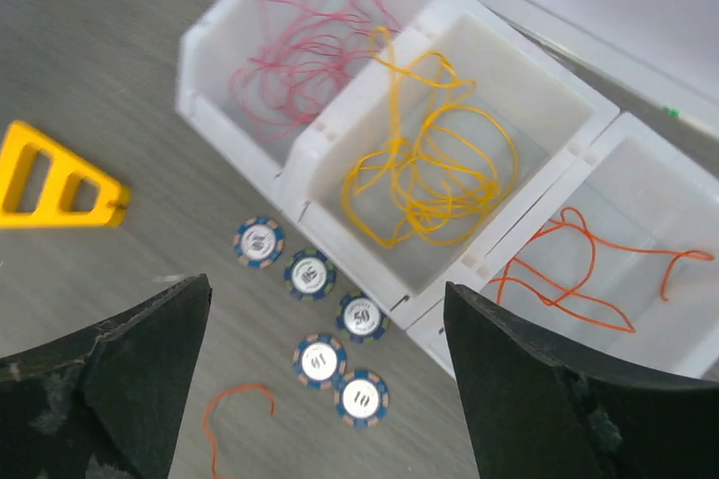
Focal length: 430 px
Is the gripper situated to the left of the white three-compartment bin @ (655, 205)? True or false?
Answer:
True.
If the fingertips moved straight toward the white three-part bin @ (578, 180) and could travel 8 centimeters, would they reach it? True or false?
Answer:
False.
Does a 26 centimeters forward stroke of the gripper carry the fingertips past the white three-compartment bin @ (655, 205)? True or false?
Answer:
True.
